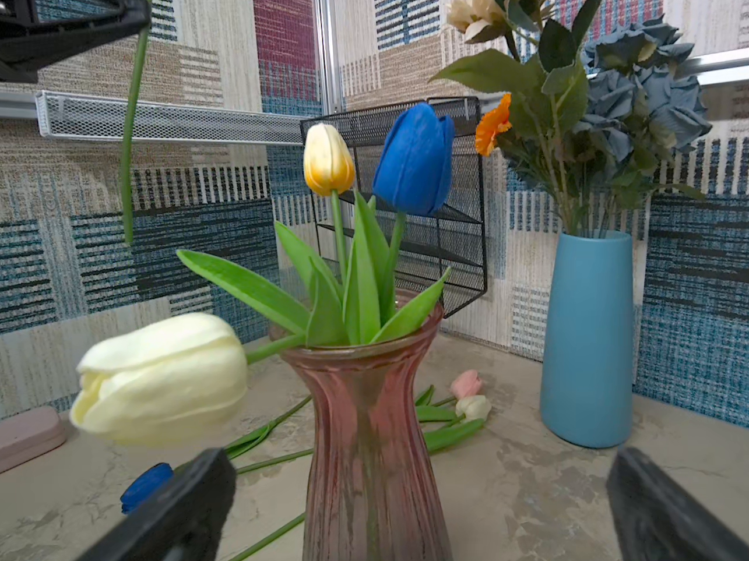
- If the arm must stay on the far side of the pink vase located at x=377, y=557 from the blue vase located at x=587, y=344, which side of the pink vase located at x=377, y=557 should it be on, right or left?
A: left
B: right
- A: left
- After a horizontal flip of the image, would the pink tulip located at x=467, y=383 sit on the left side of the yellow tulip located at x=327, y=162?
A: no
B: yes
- B: yes
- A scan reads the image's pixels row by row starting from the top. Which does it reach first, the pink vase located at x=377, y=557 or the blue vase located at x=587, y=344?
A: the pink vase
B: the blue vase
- B: the blue vase
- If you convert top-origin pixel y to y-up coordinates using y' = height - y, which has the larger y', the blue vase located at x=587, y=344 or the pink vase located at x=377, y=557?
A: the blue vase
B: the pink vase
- A: the blue vase
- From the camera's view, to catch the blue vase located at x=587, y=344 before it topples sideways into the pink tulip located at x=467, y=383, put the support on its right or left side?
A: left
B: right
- A: left
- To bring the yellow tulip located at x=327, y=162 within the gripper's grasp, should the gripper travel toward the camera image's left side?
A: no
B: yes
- B: yes
